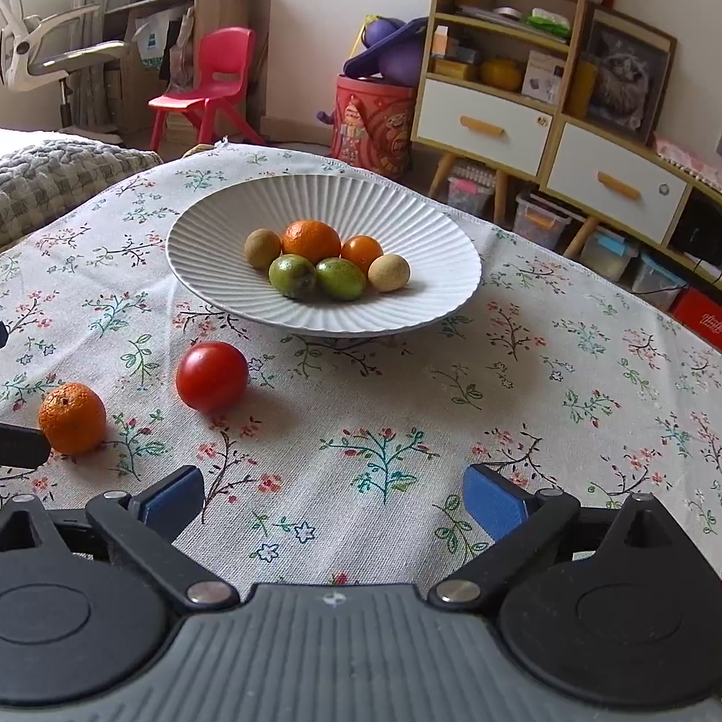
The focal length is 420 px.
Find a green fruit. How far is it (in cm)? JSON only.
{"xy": [294, 276], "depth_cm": 24.7}
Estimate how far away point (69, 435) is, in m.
0.169
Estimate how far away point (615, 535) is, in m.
0.064
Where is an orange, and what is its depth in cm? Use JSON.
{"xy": [73, 414], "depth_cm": 17.2}
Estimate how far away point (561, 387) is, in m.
0.248
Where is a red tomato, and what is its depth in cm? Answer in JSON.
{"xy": [212, 375], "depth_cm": 19.7}
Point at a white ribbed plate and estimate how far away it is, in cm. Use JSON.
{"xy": [209, 235], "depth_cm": 27.5}
